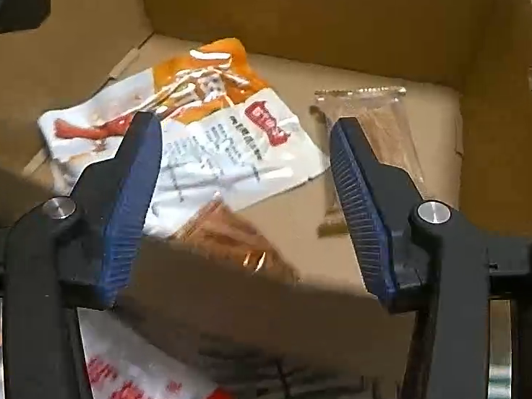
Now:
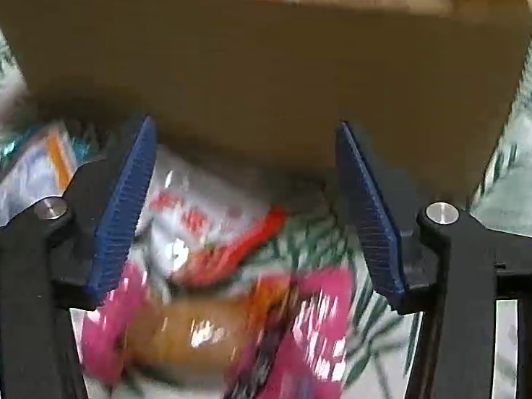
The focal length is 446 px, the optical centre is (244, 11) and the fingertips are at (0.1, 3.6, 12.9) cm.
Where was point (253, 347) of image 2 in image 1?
out of view
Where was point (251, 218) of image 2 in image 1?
[193, 395]
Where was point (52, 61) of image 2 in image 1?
out of view
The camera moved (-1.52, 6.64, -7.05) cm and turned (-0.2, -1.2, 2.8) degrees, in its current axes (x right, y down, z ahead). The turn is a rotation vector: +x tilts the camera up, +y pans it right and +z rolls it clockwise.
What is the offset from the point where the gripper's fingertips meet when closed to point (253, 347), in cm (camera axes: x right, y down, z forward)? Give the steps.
Same point in image 1: out of view, so can't triangulate
Estimated depth: about 13.8 cm
Right of the camera: about 0.4 cm
Down from the camera: about 13.2 cm
Offset = (right, down, depth) - fingertips = (0.4, 13.2, 13.8) - (0.1, 3.6, 12.9) = (0.3, 9.6, 0.9) cm
Between the fingers? no
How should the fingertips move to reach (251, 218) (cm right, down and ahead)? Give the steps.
Same point in image 1: (193, 395)
Lens distortion: too large to triangulate
Estimated depth: about 22.0 cm
Right of the camera: about 0.4 cm
Down from the camera: about 11.1 cm
Offset = (right, down, depth) - fingertips = (0.4, 11.1, 22.0) - (0.1, 3.6, 12.9) = (0.3, 7.5, 9.1) cm
Between the fingers? no
